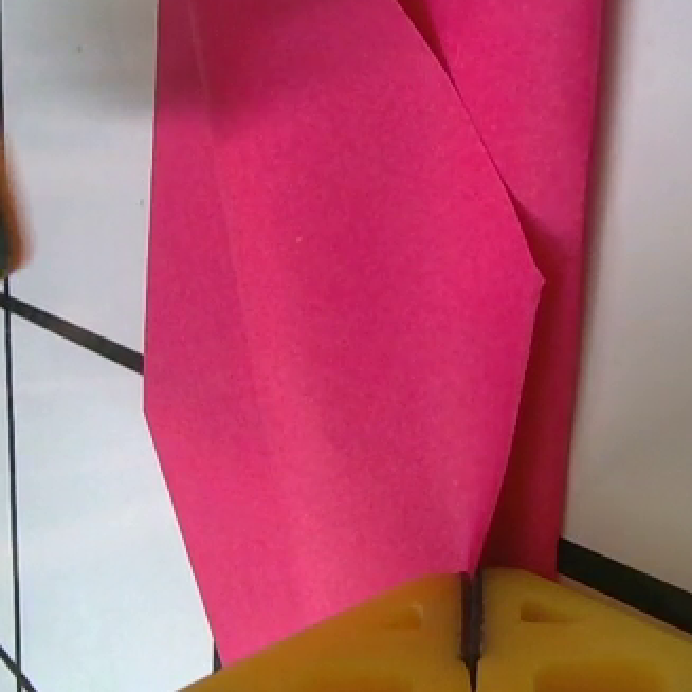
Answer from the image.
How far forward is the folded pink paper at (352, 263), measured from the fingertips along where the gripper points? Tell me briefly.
Approximately 2.6 centimetres.
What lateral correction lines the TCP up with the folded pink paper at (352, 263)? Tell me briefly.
Close to 1.5 centimetres to the left.
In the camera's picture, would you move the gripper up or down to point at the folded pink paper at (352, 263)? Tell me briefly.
Up.
